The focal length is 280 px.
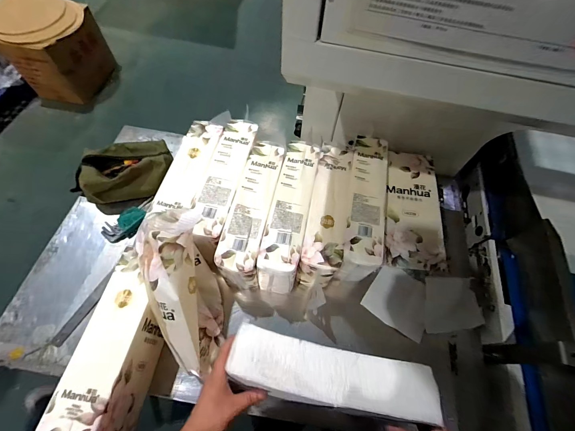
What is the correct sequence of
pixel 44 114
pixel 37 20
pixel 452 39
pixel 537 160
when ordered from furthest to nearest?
pixel 44 114 → pixel 37 20 → pixel 537 160 → pixel 452 39

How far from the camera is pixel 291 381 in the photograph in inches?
17.55

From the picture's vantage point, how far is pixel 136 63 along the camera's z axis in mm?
2192

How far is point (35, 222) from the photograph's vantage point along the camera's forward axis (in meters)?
1.630

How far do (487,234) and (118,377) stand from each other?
0.938 metres

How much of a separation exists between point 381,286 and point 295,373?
35.9 centimetres

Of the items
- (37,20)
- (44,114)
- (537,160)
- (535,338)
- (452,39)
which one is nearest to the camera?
(452,39)

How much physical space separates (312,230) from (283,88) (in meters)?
1.927

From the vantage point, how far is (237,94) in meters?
2.332

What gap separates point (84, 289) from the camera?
672 mm

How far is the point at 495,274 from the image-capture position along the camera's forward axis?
726mm

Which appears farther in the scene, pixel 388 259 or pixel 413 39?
pixel 388 259

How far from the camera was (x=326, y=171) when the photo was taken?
2.261 feet

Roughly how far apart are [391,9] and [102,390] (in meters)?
0.643

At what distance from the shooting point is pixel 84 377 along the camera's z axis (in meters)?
0.446

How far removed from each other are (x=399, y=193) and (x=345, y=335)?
396 millimetres

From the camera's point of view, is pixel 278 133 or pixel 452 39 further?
pixel 278 133

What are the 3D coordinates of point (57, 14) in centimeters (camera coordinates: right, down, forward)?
(-146.1, -128.0, 176.1)

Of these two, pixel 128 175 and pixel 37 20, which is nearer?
pixel 128 175

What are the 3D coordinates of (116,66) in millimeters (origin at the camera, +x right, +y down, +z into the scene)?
(-1380, -1208, 2243)

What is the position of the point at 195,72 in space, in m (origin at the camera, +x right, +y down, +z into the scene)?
(-0.772, -1.200, 2.313)

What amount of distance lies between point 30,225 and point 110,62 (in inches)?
55.59

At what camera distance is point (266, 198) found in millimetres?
650
